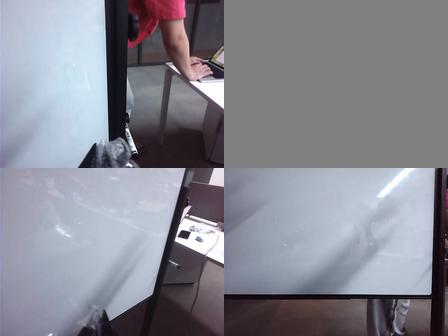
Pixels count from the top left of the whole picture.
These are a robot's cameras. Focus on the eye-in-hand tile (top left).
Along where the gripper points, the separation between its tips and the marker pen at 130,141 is 0.176 m.
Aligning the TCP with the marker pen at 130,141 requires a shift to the right.
